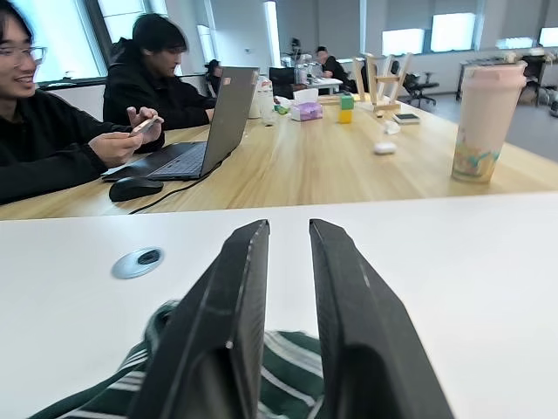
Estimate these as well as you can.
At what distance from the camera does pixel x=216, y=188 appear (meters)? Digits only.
0.565
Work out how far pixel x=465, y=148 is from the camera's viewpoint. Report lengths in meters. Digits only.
0.439
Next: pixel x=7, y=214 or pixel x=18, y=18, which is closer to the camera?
pixel x=7, y=214
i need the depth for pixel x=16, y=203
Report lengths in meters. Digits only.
0.592
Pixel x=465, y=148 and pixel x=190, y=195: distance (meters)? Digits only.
0.506
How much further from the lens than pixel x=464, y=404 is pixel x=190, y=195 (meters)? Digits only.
0.366
